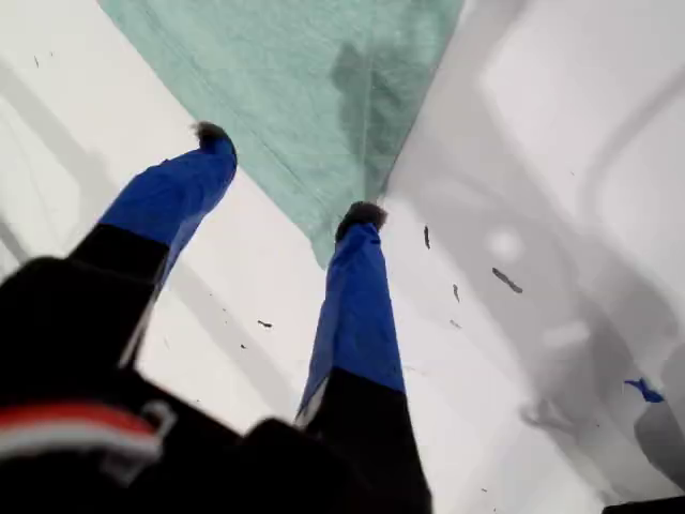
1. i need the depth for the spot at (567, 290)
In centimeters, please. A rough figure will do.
Roughly 21 cm
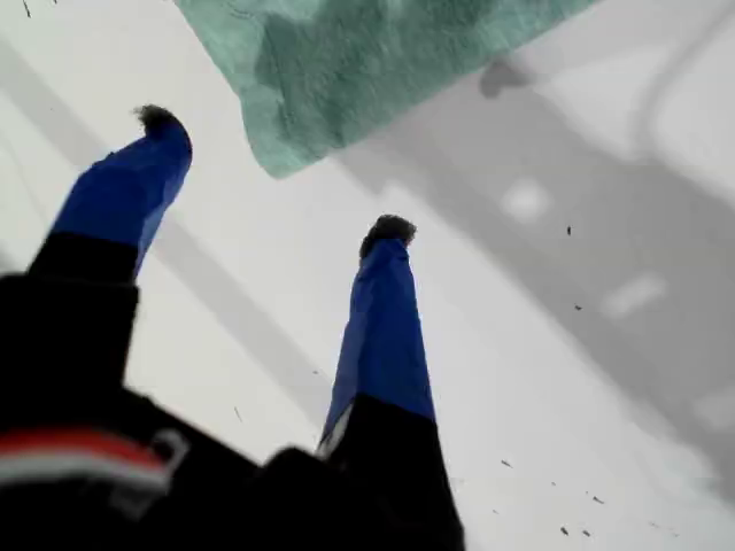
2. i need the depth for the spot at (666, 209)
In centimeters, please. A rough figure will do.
Roughly 15 cm
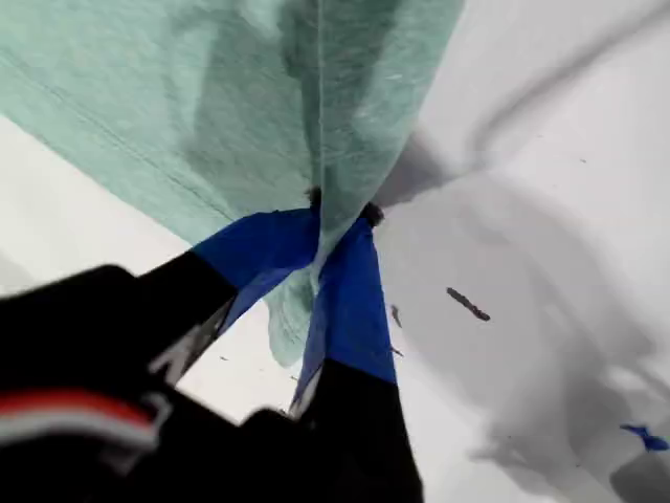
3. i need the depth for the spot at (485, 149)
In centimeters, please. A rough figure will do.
Roughly 12 cm
